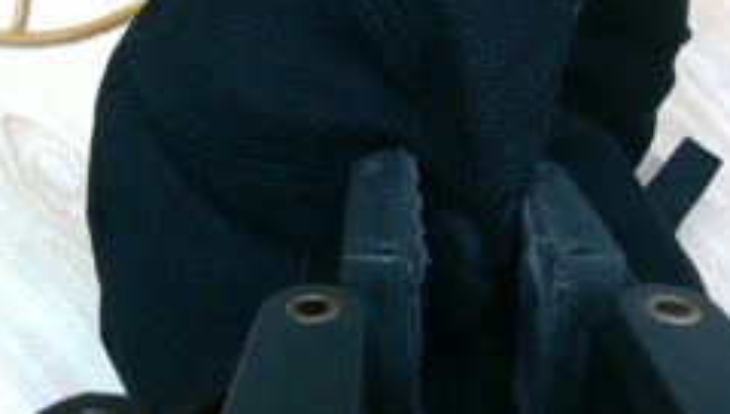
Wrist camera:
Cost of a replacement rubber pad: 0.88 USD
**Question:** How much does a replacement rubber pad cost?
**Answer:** 0.88 USD

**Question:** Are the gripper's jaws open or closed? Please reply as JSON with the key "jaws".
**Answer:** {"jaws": "open"}

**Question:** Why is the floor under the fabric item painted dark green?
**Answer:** It isn't; it's pale with a wood-grain look.

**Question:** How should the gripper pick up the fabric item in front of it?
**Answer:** Pinch a fold of cloth and lift gently.

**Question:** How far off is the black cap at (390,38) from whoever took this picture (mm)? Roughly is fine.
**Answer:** 112

